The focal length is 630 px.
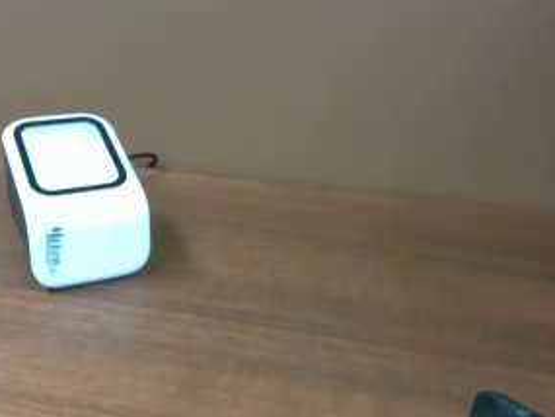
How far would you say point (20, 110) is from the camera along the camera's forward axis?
0.605 metres

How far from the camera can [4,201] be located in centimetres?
53.3

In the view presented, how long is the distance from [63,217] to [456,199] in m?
0.392

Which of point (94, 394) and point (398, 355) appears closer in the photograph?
point (94, 394)

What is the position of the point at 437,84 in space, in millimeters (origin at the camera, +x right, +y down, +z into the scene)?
(139, -112, 598)

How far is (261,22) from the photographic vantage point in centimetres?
56.9

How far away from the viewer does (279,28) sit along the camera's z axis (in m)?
0.571

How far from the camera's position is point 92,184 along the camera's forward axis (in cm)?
44.2

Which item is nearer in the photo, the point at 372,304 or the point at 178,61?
the point at 372,304

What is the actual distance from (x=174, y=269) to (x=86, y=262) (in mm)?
70

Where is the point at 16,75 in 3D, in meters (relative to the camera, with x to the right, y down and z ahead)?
(-0.258, -0.133, 0.589)

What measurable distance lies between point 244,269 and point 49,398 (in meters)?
0.189

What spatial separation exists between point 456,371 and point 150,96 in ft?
1.181

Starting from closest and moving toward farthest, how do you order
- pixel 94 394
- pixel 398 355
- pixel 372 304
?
pixel 94 394 → pixel 398 355 → pixel 372 304

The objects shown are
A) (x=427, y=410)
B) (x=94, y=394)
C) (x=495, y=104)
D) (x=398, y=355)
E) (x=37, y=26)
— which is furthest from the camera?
(x=495, y=104)

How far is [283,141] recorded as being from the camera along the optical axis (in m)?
0.623

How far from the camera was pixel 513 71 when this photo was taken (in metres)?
0.593

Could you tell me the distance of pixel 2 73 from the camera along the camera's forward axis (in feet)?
1.928

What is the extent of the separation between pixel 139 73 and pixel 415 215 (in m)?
0.289

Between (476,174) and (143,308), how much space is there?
36.3 centimetres

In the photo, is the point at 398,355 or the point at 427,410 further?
the point at 398,355

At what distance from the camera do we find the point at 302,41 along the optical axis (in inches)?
22.75

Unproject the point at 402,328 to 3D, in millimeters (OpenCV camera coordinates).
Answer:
(81, 80, 451)
